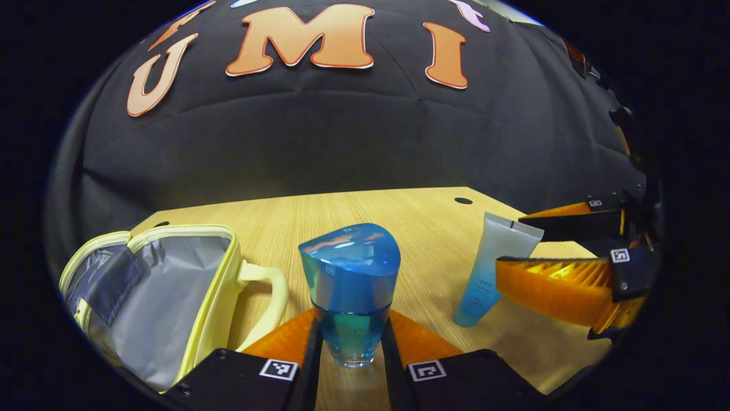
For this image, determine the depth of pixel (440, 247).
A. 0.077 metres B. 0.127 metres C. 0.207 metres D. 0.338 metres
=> D.
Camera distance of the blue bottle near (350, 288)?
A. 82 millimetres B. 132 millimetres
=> A.
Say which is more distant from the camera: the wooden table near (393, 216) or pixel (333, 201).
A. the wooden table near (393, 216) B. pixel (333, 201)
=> B.
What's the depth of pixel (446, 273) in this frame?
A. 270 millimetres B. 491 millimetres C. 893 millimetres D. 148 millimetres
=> A.
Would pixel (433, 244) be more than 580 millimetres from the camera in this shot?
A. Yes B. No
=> B.
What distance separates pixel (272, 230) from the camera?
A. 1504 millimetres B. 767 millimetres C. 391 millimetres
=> C.
